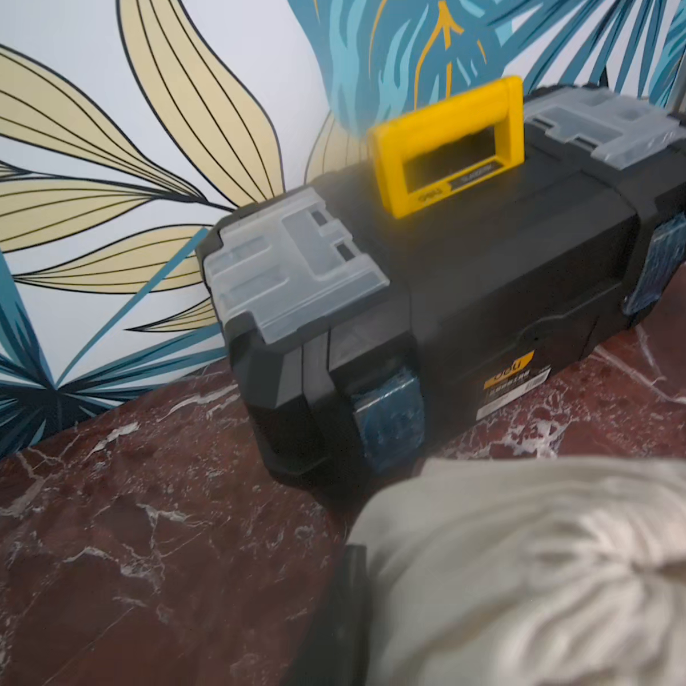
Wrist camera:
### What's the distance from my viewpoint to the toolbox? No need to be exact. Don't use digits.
Two hundred thirty-six millimetres

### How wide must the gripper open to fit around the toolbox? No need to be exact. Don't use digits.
Two hundred fifty-four millimetres

